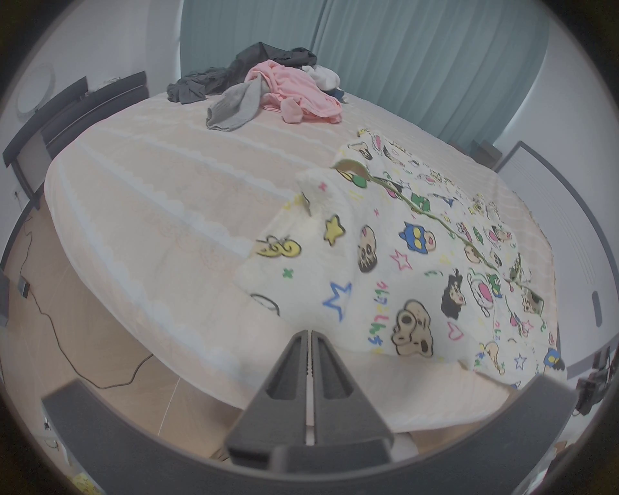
> Relative to the camera, is the surface at (x=426, y=203) nearer than the surface at (x=411, y=235)?
nope
> The surface at (x=323, y=111) — depth in mm? Tell me briefly.
Somewhere near 316 millimeters.
> Estimate, in the real 3D scene, the distance from the surface at (x=323, y=111) to the surface at (x=412, y=116). (in mm) Answer in a sentence.
My estimate is 1345 millimeters.
> Quick one: depth of the surface at (x=181, y=125) in mm? Tell me briefly.
Roughly 218 millimeters.
> Along the camera's viewing axis, how much farther is the surface at (x=412, y=116) than the surface at (x=282, y=336) in mm? Tell me briefly.
Approximately 921 millimeters.
> Estimate how far from the lens the surface at (x=400, y=220) is. (in mm) Tell me briefly.
Approximately 184 millimeters.
